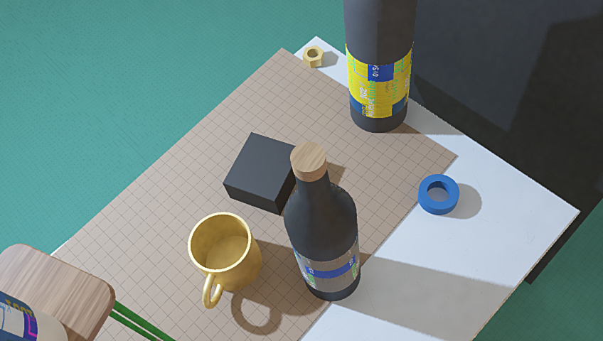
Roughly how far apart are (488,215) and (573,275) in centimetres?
73.0

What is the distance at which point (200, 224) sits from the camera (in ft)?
2.23

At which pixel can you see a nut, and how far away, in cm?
[311,52], 89.1 cm

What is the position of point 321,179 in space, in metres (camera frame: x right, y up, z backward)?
(0.017, -0.008, -0.457)

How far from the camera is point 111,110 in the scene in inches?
68.08

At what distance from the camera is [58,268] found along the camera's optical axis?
40.8cm

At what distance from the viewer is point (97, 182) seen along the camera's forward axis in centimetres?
159.4

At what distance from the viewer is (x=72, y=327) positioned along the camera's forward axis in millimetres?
383

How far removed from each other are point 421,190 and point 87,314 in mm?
475

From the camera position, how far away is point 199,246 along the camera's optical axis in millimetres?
700

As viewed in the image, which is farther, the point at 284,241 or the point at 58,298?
the point at 284,241

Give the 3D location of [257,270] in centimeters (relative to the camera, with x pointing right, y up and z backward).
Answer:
(-5.9, -13.4, -70.6)

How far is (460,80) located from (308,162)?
0.60m

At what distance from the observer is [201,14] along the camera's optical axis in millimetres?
1904

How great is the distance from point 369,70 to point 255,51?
3.802 feet

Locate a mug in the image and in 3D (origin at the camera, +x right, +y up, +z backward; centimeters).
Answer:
(222, 251), at (-10.9, -11.2, -73.4)

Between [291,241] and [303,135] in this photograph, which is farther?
[303,135]

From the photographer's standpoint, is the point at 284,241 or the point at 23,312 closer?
the point at 23,312

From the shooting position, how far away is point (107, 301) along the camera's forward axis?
0.39 m
